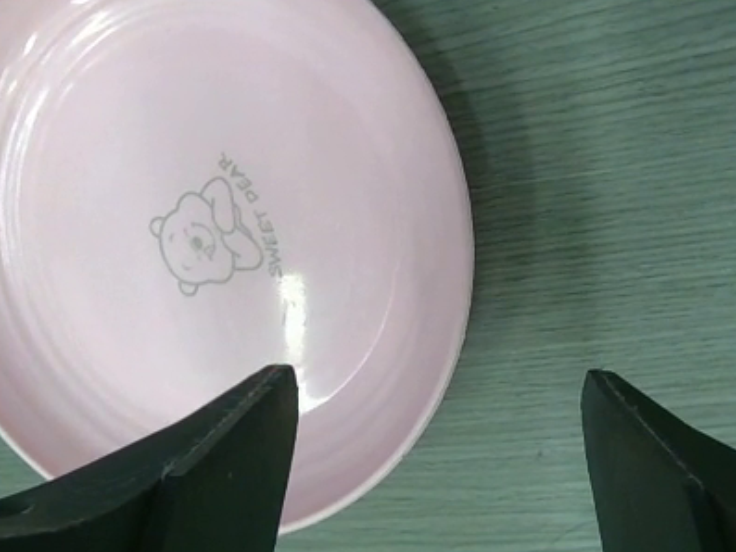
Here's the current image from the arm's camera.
Q: Which one is closer to the lens, the point at column 167, row 93 or the point at column 683, row 462, in this image?
A: point at column 683, row 462
Q: What depth would a depth sensor at the camera report for the pink plate at column 190, row 208 in cm? Number only.
A: 25.6
Q: Could you estimate how far the point at column 484, row 469 is from the camera in cm? Number only.
A: 24.0
Q: The point at column 507, row 149 or the point at column 97, row 419, which one's closer?
A: point at column 507, row 149
